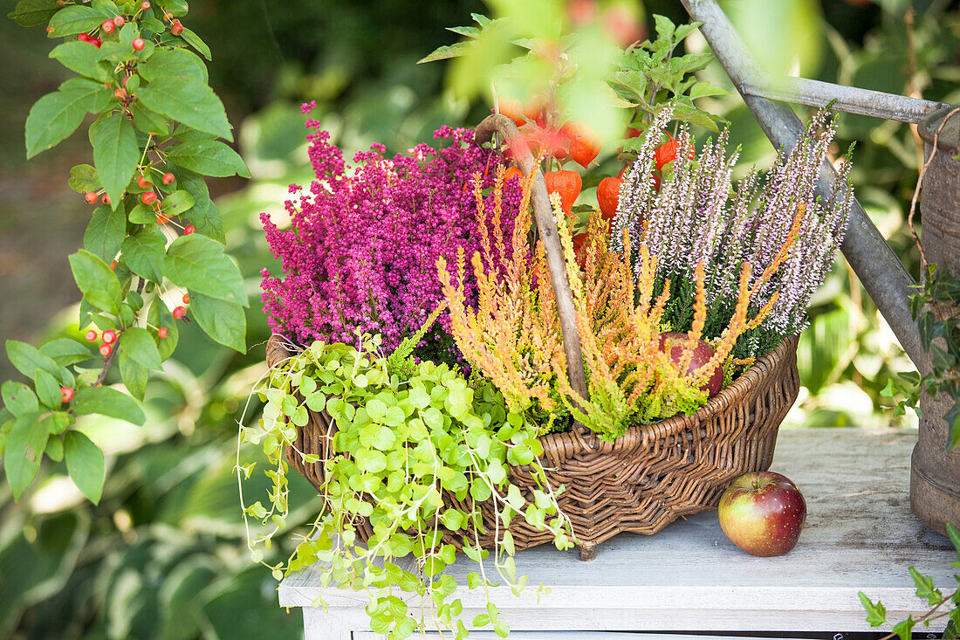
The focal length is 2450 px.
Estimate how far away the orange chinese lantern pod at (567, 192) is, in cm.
220.4
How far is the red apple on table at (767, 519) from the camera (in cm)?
211.8
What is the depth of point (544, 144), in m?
2.217
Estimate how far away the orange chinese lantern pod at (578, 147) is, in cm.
221.9
